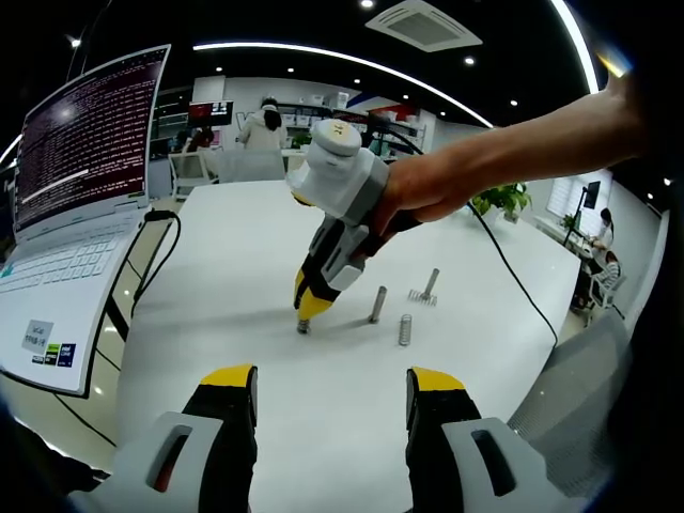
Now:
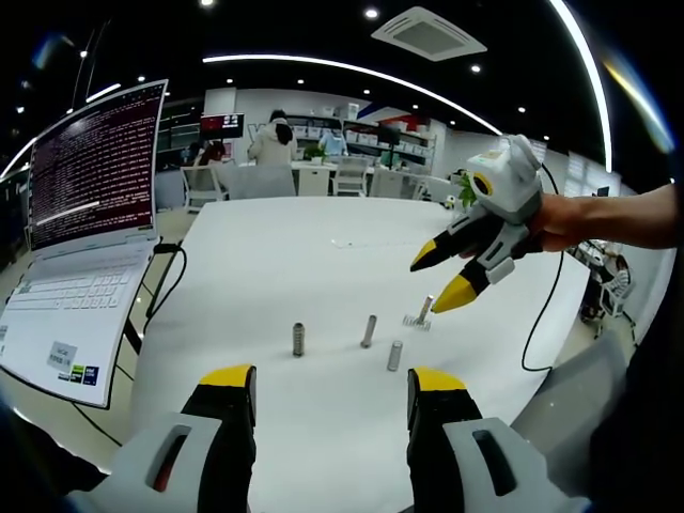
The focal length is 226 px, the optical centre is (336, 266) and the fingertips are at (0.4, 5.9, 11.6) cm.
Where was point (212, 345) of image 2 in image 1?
[205, 325]
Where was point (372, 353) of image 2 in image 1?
[380, 328]
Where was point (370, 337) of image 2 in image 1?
[378, 311]
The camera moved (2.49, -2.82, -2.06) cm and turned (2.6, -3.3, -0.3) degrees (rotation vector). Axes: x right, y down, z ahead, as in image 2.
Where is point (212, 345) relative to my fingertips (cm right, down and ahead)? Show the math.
In image 1: (205, 325)
Lens distortion: too large to triangulate
Depth by eye ≈ 28.9 cm
Right of the camera ≈ -18.7 cm
Down from the camera ≈ 11.9 cm
From the fingertips = (right, down, depth) - fingertips = (-18.7, 11.9, 28.9) - (0.4, 5.9, 11.6) = (-19.1, 6.0, 17.3) cm
If I closed now, would that point be between the fingertips? no
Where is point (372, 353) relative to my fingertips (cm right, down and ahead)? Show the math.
In image 1: (380, 328)
Lens distortion: small
Corrected for the turn = (380, 328) rotated by (-2.6, 3.3, 0.3) degrees = (394, 340)
Disparity in x = 394 - 372 = 22 px
Pixels from centre = 394 - 336 = 58 px
Depth = (focal length × move right - pixels from centre × move ahead) / disparity = (226 × 2.49 - 58 × (-2.06)) / 22 = (562.74 - (-119.48)) / 22 = 682.22 / 22 = 31.0 cm
Right of the camera ≈ 5.2 cm
Down from the camera ≈ 12.6 cm
From the fingertips = (right, down, depth) - fingertips = (5.2, 12.6, 31.0) - (0.4, 5.9, 11.6) = (4.8, 6.7, 19.4) cm
If I closed now, would that point be between the fingertips? no
